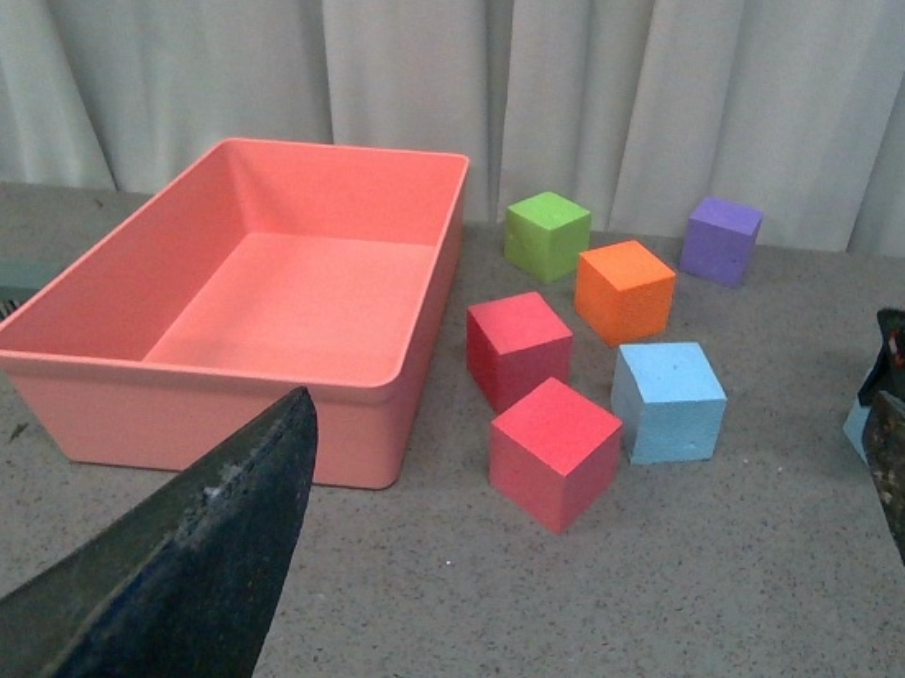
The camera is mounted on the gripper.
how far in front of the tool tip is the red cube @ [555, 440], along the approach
21.8 centimetres
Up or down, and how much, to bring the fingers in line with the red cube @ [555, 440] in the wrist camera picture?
down: 20.7 centimetres
